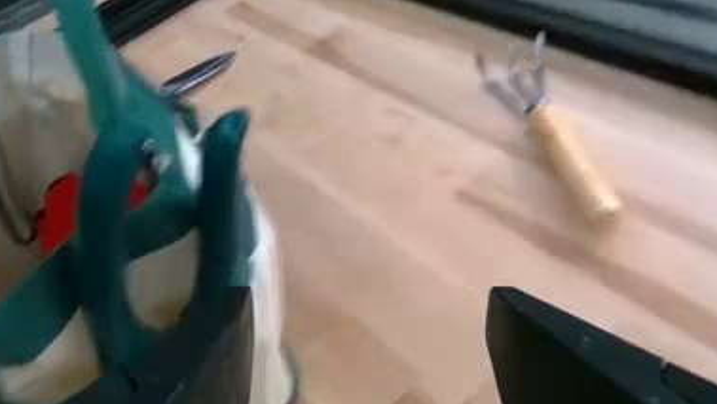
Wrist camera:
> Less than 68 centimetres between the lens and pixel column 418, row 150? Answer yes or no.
yes
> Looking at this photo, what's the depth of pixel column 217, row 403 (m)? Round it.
It's roughly 0.08 metres from the lens.
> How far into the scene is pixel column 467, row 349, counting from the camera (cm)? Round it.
About 28 centimetres from the camera.
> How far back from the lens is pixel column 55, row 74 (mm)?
Roughly 275 millimetres from the viewpoint.
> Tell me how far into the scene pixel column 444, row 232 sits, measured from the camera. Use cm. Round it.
The camera is 33 centimetres from pixel column 444, row 232.
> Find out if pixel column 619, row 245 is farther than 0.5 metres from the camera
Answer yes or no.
no
